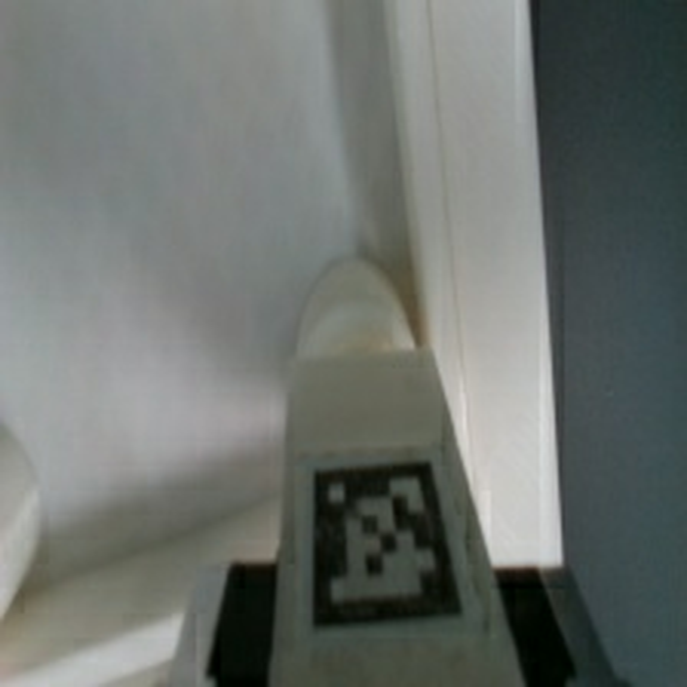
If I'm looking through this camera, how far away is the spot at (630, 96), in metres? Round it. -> 0.13 metres
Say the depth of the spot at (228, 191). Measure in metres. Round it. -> 0.13 metres
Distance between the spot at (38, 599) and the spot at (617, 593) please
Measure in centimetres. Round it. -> 18 centimetres
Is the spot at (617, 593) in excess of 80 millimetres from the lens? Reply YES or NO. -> YES
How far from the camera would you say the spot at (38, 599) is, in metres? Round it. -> 0.15 metres
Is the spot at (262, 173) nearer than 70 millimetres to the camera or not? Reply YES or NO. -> NO
